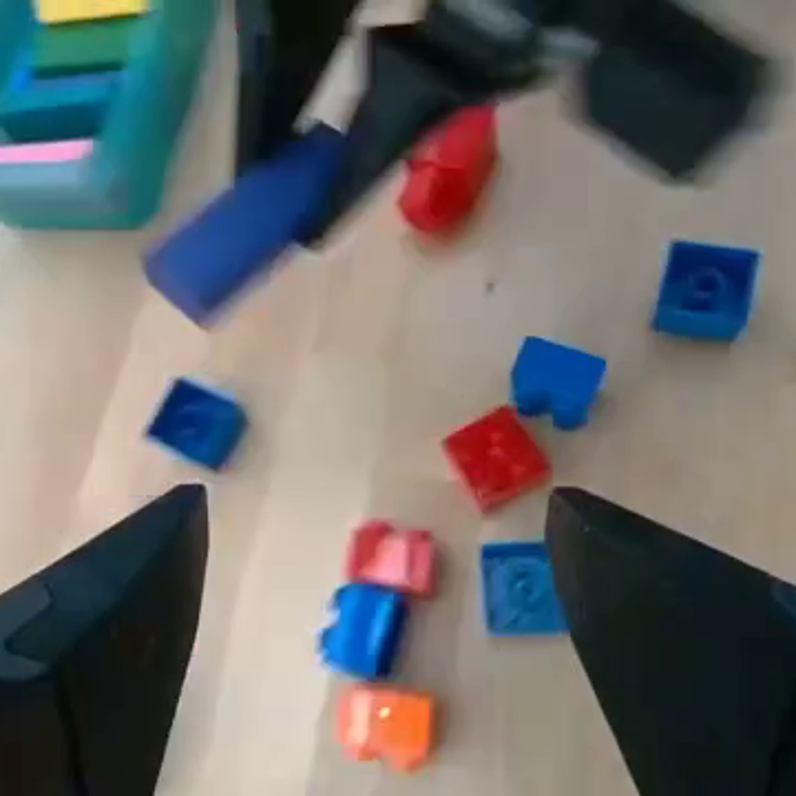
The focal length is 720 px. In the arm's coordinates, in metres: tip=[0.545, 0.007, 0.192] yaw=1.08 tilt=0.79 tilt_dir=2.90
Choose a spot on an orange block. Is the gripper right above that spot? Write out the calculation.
Orange block: pixel (385, 715)
Where the gripper would land: (457, 645)
Gap right in the image: about -0.025 m
Gap up in the image: about -0.025 m
Image right, in the arm's axes = (cos(yaw), sin(yaw)) = (cos(1.08), sin(1.08)) = (0.471, 0.882)
Image up, in the arm's axes = (-sin(yaw), cos(yaw)) = (-0.882, 0.471)
Move = gap right * image right + gap up * image up = -0.025 * (0.471, 0.882) + (-0.025) * (-0.882, 0.471) = (0.010, -0.034) m
Goal = tip + move = (0.545, 0.007) + (0.010, -0.034) = (0.555, -0.027) m
Length of the move = sqrt(0.010^2 + (-0.034)^2) = 0.035 m
Lined up (within 0.02 m)? 0.035 >= 0.02, so no
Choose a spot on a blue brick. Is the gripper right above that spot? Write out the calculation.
Blue brick: pixel (200, 421)
Where the gripper would land: (457, 645)
Gap right in the image: about -0.104 m
Gap up in the image: about 0.095 m
Image right, in the arm's axes = (cos(yaw), sin(yaw)) = (cos(1.08), sin(1.08)) = (0.471, 0.882)
Image up, in the arm's axes = (-sin(yaw), cos(yaw)) = (-0.882, 0.471)
Move = gap right * image right + gap up * image up = -0.104 * (0.471, 0.882) + 0.095 * (-0.882, 0.471) = (-0.133, -0.047) m
Goal = tip + move = (0.545, 0.007) + (-0.133, -0.047) = (0.412, -0.040) m
Length of the move = sqrt((-0.133)^2 + (-0.047)^2) = 0.141 m
Lined up (within 0.02 m)? 0.141 >= 0.02, so no
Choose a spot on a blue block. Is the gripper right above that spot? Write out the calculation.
Blue block: pixel (710, 273)
Where the gripper would land: (457, 645)
Gap right in the image: about 0.110 m
Gap up in the image: about 0.134 m
Image right, in the arm's axes = (cos(yaw), sin(yaw)) = (cos(1.08), sin(1.08)) = (0.471, 0.882)
Image up, in the arm's axes = (-sin(yaw), cos(yaw)) = (-0.882, 0.471)
Move = gap right * image right + gap up * image up = 0.110 * (0.471, 0.882) + 0.134 * (-0.882, 0.471) = (-0.066, 0.160) m
Goal = tip + move = (0.545, 0.007) + (-0.066, 0.160) = (0.479, 0.167) m
Length of the move = sqrt((-0.066)^2 + 0.160^2) = 0.173 m
Lined up (within 0.02 m)? 0.173 >= 0.02, so no
